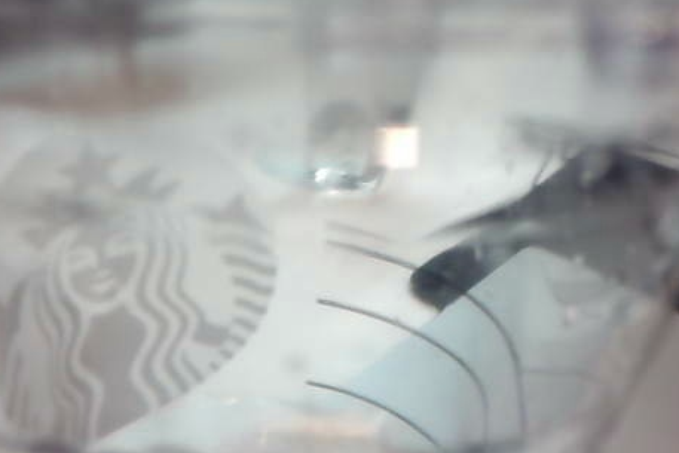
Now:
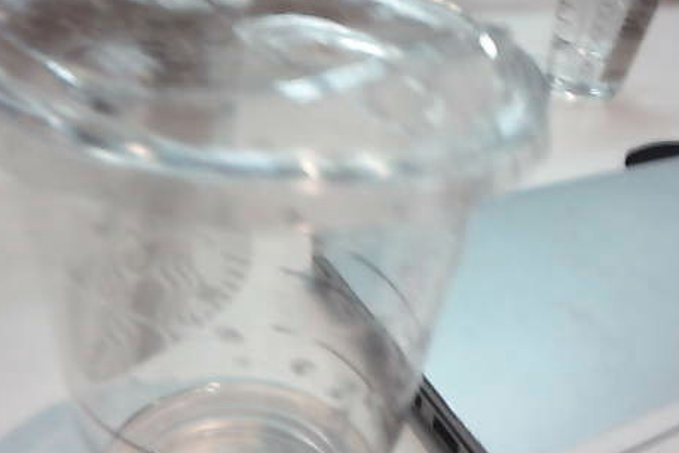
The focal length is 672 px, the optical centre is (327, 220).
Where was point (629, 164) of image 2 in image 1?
[418, 291]
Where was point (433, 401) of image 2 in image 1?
out of view
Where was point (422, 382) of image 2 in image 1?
out of view
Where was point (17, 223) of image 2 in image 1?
out of view
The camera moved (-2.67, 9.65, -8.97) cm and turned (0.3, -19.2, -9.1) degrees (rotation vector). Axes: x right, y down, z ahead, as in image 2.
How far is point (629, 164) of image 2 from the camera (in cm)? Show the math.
In image 1: (418, 291)
Lens distortion: small
Corrected for the turn = (418, 291) rotated by (-0.3, 19.2, 9.1) degrees = (652, 337)
Disparity in y = 337 - 164 = 173 px
Pixels from centre = 337 - 220 = 117 px
Depth = (focal length · move down - pixels from centre · move ahead) / disparity = (672 · 9.65 - 117 · (-8.97)) / 173 = (6484.8 - (-1049.49)) / 173 = 7534.29 / 173 = 43.6 cm
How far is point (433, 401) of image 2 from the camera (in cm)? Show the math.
In image 1: out of view, so can't triangulate
Depth by eye ≈ 22.2 cm
